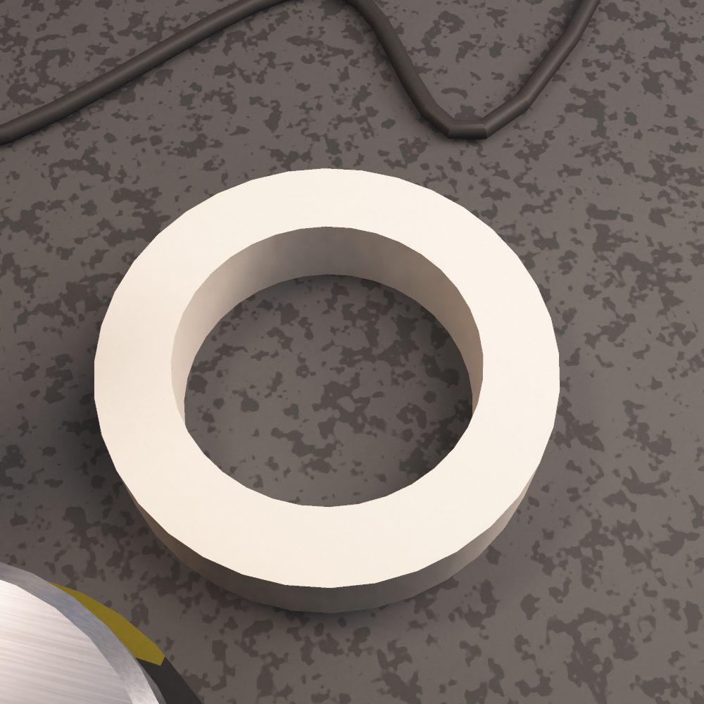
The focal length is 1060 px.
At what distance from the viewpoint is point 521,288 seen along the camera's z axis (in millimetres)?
267

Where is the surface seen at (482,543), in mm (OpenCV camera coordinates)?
(31, 45, 250)

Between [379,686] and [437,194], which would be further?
[437,194]

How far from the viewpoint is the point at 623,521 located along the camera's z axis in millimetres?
264

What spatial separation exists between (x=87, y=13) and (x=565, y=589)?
230mm

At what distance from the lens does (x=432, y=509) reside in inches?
9.47

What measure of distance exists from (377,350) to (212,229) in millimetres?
55

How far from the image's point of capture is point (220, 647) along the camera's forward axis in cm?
25.0

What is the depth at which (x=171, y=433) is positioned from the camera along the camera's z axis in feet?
0.81

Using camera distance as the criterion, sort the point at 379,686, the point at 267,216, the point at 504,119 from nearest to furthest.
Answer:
the point at 379,686 < the point at 267,216 < the point at 504,119

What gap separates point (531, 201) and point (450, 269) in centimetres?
5.2

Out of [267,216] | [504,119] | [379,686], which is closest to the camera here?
[379,686]

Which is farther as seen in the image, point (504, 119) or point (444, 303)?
point (504, 119)

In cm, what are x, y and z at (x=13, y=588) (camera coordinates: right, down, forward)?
(-3.4, 2.4, 10.8)

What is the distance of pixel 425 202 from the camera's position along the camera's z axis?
0.28 m

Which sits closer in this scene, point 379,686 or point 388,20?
point 379,686

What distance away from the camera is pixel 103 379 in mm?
255

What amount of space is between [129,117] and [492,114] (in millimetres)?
109

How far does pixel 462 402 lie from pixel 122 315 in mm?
90

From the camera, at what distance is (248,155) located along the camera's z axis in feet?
1.03

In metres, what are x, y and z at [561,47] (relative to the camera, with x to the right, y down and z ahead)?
(0.065, -0.094, 0.327)

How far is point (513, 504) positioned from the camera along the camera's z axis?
0.803 feet

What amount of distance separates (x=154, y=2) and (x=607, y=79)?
0.480ft
